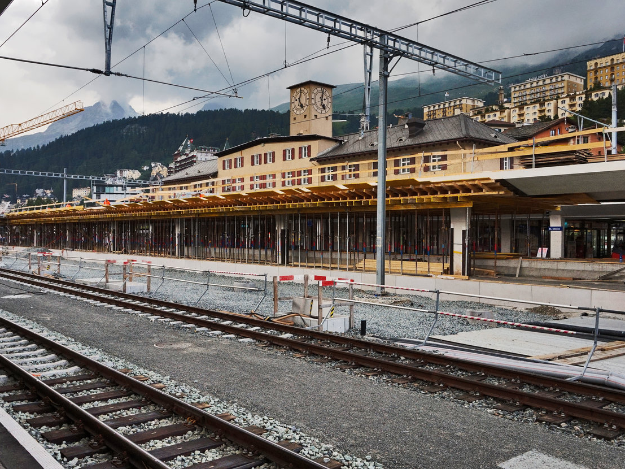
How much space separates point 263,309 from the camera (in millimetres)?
16600

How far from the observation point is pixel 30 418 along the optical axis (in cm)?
666

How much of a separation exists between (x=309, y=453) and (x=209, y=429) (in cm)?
126

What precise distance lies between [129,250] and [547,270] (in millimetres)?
34342

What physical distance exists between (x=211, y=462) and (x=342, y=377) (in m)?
3.75

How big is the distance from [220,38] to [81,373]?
1202 cm

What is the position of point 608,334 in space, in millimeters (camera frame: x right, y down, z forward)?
(7227, 2448, 13462)

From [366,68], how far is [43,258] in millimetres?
29280

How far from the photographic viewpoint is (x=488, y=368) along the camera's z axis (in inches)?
346

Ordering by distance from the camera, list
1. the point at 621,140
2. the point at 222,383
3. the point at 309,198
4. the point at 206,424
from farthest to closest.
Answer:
the point at 621,140 > the point at 309,198 > the point at 222,383 > the point at 206,424

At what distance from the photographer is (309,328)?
1313 cm

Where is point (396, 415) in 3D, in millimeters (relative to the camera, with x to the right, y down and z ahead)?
(1060, 2298, 6944)

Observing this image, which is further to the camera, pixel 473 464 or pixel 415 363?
pixel 415 363

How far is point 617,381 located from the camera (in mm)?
8135

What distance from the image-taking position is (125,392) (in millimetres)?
7557

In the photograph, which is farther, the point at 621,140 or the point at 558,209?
the point at 621,140

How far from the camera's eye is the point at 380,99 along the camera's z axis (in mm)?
19598

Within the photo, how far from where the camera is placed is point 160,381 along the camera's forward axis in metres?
8.24

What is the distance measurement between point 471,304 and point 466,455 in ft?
45.0

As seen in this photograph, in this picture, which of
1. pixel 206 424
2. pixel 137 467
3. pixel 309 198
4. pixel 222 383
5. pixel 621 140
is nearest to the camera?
pixel 137 467

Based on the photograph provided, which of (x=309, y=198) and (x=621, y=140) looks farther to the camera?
(x=621, y=140)

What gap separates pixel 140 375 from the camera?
27.9 ft

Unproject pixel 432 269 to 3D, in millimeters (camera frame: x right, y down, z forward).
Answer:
(5211, 1537, 23855)
